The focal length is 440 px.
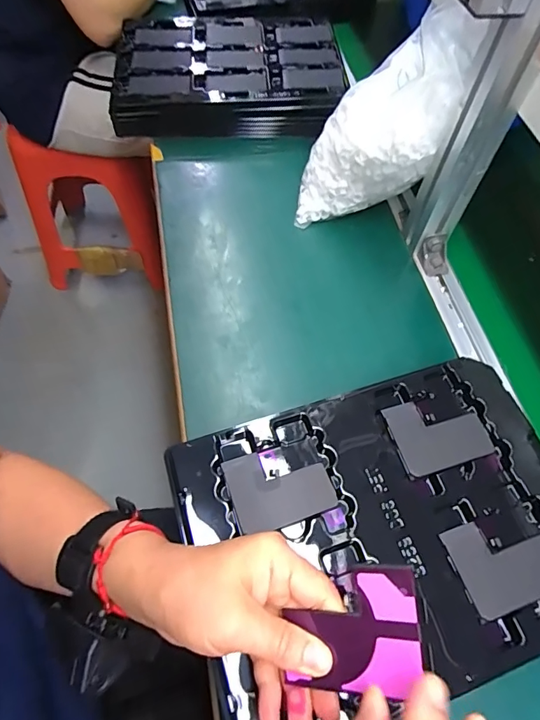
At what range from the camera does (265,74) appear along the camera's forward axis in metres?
0.630

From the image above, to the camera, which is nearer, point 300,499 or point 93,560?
point 93,560

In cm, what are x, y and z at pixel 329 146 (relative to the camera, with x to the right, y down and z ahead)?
(6.7, -23.9, 49.8)

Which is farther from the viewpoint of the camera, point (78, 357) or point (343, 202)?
point (78, 357)

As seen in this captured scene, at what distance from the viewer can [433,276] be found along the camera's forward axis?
0.528 m

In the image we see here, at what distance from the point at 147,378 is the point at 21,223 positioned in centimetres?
59.7

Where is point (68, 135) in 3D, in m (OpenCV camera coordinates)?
(-0.420, -0.468, 0.924)

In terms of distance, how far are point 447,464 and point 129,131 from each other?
22.45 inches

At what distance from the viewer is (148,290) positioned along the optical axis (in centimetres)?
128.9

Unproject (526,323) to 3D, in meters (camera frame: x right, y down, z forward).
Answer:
(0.459, -0.065, 0.792)

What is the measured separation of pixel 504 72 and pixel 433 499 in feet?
1.142

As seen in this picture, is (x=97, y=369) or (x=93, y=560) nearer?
(x=93, y=560)

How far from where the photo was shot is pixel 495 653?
29.3cm

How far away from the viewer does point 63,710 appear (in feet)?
0.993

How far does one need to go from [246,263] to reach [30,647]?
1.332 ft

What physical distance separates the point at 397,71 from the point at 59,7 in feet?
2.047

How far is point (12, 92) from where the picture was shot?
90.3 centimetres

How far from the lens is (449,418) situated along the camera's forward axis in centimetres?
37.4

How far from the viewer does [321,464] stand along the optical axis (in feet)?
1.143

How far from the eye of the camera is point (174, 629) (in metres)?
0.238

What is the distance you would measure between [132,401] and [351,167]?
1059 millimetres

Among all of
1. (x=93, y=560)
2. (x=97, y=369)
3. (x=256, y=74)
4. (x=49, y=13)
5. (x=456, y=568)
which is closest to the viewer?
(x=93, y=560)

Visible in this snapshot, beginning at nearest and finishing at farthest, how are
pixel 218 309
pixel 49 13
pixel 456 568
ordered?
pixel 456 568 < pixel 218 309 < pixel 49 13
